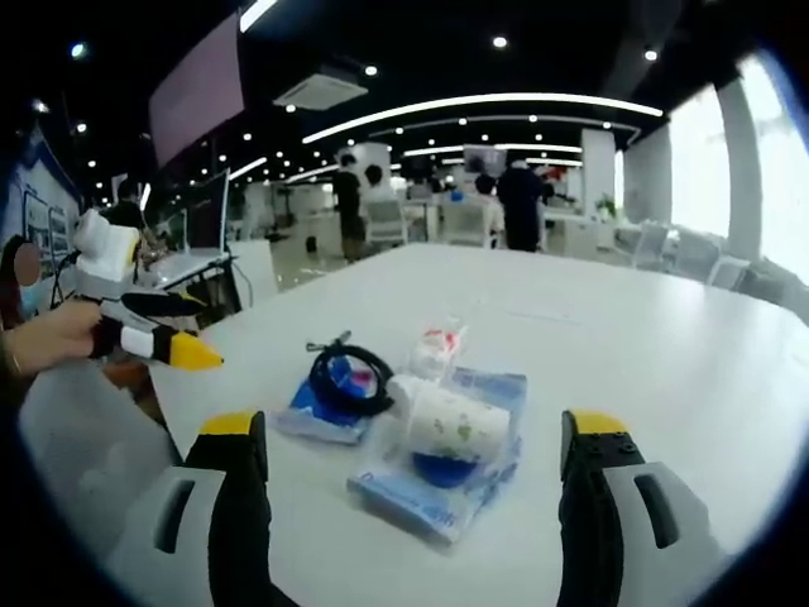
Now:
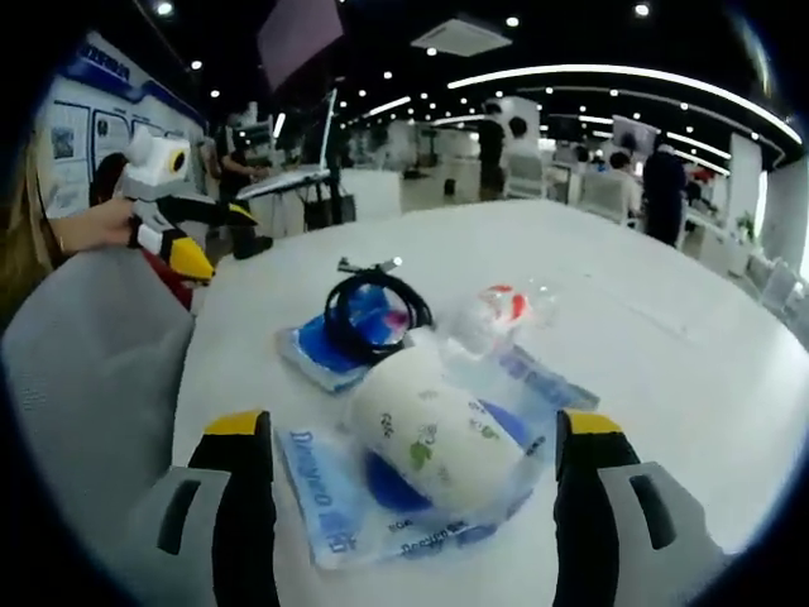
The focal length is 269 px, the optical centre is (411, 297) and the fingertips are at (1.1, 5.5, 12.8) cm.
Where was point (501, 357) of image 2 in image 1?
[452, 377]
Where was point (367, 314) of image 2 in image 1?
[342, 380]
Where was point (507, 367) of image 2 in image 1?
[459, 381]
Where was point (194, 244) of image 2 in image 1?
[193, 338]
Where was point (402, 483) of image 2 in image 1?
[453, 462]
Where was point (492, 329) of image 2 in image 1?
[441, 361]
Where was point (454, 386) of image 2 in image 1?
[456, 395]
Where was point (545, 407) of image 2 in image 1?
[496, 394]
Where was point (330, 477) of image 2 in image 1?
[404, 489]
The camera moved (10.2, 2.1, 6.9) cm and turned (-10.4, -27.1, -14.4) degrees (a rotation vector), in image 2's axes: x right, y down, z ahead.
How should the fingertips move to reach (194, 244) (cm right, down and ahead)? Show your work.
Same point in image 1: (193, 338)
Lens distortion: too large to triangulate
Depth ≈ 17.5 cm
Right of the camera ≈ -19.1 cm
Down from the camera ≈ -4.7 cm
From the fingertips = (right, down, depth) − fingertips = (-19.1, -4.7, 17.5) − (1.1, 5.5, 12.8) = (-20.2, -10.2, 4.7) cm
Would closing now pinch that exact spot? no
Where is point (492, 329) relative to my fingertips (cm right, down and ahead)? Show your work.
Same point in image 1: (441, 361)
Lens distortion: small
Without the rotation = (441, 361) rotated by (10.4, 27.1, 14.4) degrees = (569, 341)
Parallax in x = 569 − 492 = 77 px
Pixels from centre = 569 − 411 = 158 px
Depth = (focal length × move right − pixels from centre × move ahead) ÷ parallax = (269 × 10.2 − 158 × 6.9) ÷ 77 = (2743.8 − 1090.2) ÷ 77 = 1653.6 ÷ 77 = 21.5 cm
Right of the camera ≈ 6.7 cm
Down from the camera ≈ 2.6 cm
From the fingertips = (right, down, depth) − fingertips = (6.7, 2.6, 21.5) − (1.1, 5.5, 12.8) = (5.6, -2.9, 8.7) cm
Would closing now pinch that exact spot? no
